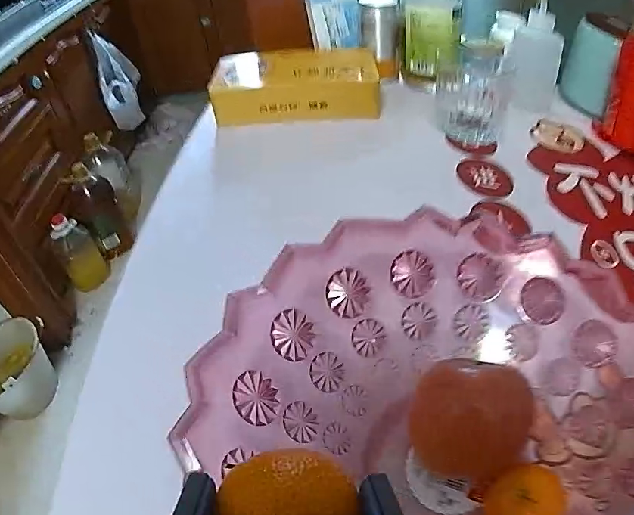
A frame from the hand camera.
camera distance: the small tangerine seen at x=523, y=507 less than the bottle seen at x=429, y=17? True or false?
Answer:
true
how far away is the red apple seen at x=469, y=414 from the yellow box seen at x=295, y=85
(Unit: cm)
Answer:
39.0 cm
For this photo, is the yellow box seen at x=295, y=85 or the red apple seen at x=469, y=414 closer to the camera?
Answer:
the red apple
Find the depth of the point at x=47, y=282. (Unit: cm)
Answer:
113.9 cm
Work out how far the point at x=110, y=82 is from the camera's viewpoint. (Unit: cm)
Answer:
149.9 cm
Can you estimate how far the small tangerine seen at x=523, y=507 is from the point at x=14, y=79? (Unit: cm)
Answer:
145.4 cm
